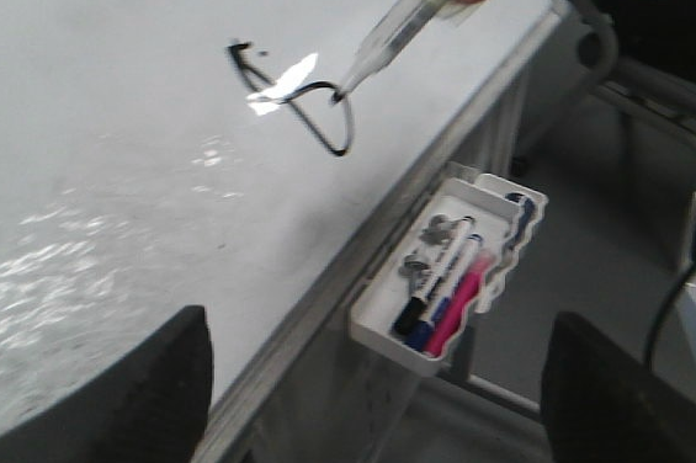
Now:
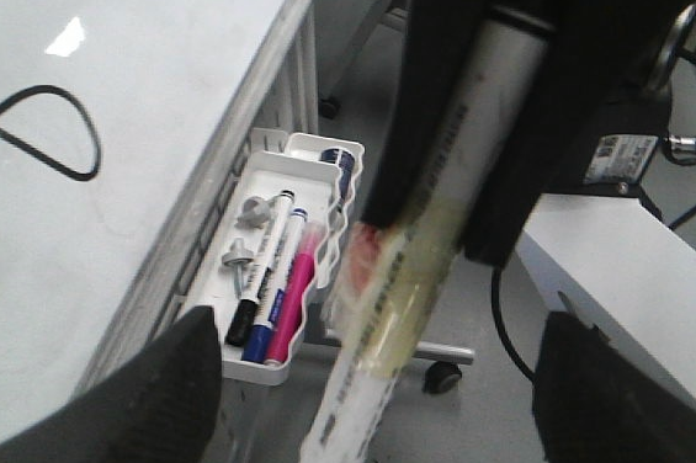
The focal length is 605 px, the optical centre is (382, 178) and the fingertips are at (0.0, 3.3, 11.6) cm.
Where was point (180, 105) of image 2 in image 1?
[410, 117]
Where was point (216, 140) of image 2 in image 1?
[429, 151]
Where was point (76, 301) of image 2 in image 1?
[313, 239]
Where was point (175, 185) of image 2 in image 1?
[393, 177]
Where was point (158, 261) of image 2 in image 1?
[370, 229]
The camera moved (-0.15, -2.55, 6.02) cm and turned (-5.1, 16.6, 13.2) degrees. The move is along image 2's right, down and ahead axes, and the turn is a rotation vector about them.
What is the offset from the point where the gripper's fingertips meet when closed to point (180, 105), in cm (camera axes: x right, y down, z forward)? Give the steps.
In image 1: (410, 117)
Lens distortion: small
With the camera's turn undone = (410, 117) rotated by (5.1, -16.6, -13.2) degrees = (210, 75)
Parallax in x = 210 - 180 = 30 px
Pixels from centre = 210 - 382 = -172 px
Depth = (focal length * move right - pixels from centre * move ahead) / parallax = (605 * (-0.15) - (-172) * 6.02) / 30 = (-90.75 - (-1035.44)) / 30 = 944.69 / 30 = 31.5 cm
Right of the camera = (x - centre x) * depth / focal length = (180 - 382) * 31.5 / 605 = -10.5 cm
Down from the camera = (y - centre y) * depth / focal length = (105 - 178) * 31.5 / 605 = -3.8 cm
From the fingertips = (right, down, depth) - fingertips = (-10.5, -3.8, 31.5) - (0.0, 3.3, 11.6) = (-10.5, -7.1, 19.9) cm
Between the fingers? no
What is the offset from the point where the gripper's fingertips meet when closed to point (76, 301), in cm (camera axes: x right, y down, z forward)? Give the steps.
In image 1: (313, 239)
Lens distortion: small
With the camera's turn undone = (313, 239) rotated by (5.1, -16.6, -13.2) degrees = (138, 224)
Parallax in y = 224 - 301 = -77 px
Pixels from centre = 224 - 178 = 46 px
Depth = (focal length * move down - pixels from centre * move ahead) / parallax = (605 * (-2.55) - 46 * 6.02) / (-77) = (-1542.75 - 276.92) / (-77) = -1819.67 / (-77) = 23.6 cm
Right of the camera ≈ -11.8 cm
Down from the camera ≈ 4.7 cm
From the fingertips = (right, down, depth) - fingertips = (-11.8, 4.7, 23.6) - (0.0, 3.3, 11.6) = (-11.8, 1.4, 12.0) cm
Between the fingers? no
